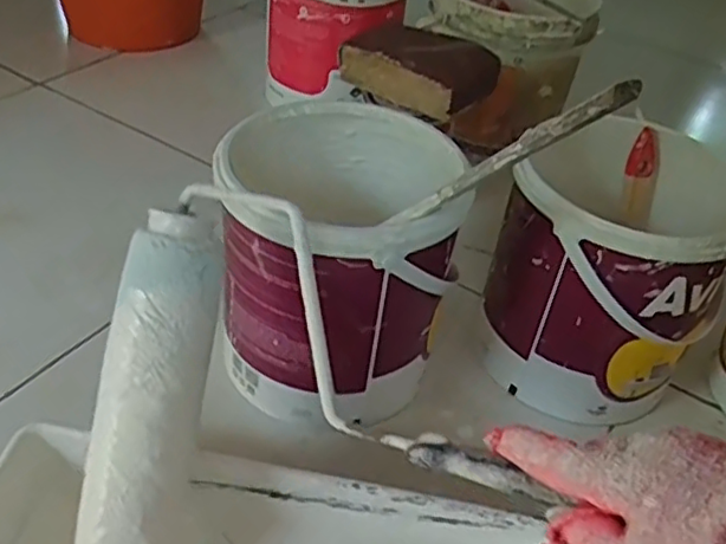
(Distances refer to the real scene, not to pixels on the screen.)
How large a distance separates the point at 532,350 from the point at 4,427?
1.341 ft

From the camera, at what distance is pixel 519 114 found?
0.853 metres

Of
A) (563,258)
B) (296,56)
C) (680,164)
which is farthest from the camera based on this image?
(296,56)

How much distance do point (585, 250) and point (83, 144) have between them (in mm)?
631

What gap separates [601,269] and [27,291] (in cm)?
47.4

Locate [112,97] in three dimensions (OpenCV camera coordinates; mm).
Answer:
(-330, -230, 983)

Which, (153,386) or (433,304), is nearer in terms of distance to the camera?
(153,386)

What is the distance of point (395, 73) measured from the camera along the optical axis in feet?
2.397

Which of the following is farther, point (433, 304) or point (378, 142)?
point (378, 142)

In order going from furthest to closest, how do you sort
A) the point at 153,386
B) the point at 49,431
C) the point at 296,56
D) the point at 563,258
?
the point at 296,56 > the point at 563,258 > the point at 49,431 > the point at 153,386

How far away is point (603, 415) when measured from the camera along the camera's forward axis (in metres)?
0.610

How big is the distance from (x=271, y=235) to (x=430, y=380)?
8.49 inches

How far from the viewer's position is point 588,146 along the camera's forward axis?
0.657 metres

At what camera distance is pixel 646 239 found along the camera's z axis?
0.501 metres

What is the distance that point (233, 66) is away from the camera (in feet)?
3.309

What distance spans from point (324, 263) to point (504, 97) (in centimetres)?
44.4

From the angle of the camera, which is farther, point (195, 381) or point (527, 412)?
point (527, 412)

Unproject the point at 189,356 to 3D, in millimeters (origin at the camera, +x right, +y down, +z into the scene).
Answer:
(-95, 46, 407)

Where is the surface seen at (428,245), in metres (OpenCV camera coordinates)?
(0.043, -0.018, 0.493)

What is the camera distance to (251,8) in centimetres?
125.1

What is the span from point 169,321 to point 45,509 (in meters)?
0.183

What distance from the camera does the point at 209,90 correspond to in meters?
1.006

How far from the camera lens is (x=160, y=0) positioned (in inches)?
41.76
